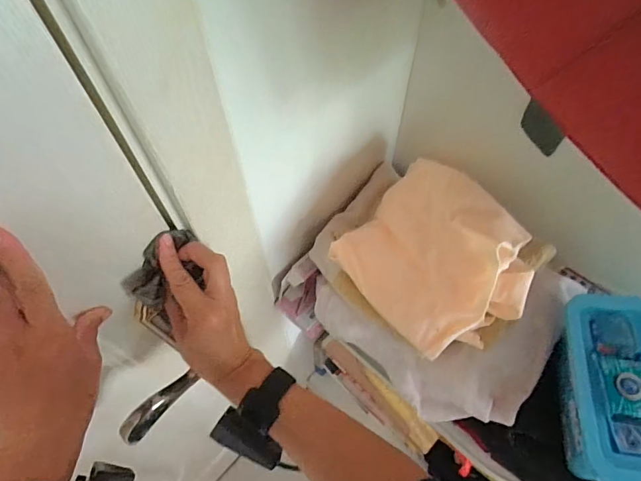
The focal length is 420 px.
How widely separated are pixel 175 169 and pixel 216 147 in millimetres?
41

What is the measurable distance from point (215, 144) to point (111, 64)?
4.38 inches

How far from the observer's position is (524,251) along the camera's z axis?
467mm

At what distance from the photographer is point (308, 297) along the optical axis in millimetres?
645

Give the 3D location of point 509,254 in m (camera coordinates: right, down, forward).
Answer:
(0.196, 0.015, 0.438)

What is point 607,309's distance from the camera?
0.455m

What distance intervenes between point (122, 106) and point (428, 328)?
1.157 ft

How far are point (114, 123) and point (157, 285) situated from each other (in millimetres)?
160

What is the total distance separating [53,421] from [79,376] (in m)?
0.030

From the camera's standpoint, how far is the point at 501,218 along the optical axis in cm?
46.9

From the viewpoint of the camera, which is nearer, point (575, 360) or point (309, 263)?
point (575, 360)

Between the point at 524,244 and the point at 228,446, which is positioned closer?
the point at 228,446

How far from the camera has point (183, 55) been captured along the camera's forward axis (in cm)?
26.5

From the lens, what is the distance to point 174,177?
0.322m

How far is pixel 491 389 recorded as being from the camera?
1.611 feet

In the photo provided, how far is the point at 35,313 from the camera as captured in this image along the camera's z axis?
27.7 centimetres

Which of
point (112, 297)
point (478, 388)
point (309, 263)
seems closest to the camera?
point (112, 297)

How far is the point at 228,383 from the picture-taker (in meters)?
0.403

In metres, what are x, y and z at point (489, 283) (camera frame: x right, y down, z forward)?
(0.172, 0.044, 0.430)

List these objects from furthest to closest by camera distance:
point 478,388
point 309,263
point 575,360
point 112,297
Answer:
point 309,263 > point 478,388 > point 575,360 > point 112,297

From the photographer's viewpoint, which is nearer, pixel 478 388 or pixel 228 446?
pixel 228 446

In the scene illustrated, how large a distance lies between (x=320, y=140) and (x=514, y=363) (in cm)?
34.3

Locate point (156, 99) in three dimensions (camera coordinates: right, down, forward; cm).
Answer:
(-10.3, -8.9, 26.6)
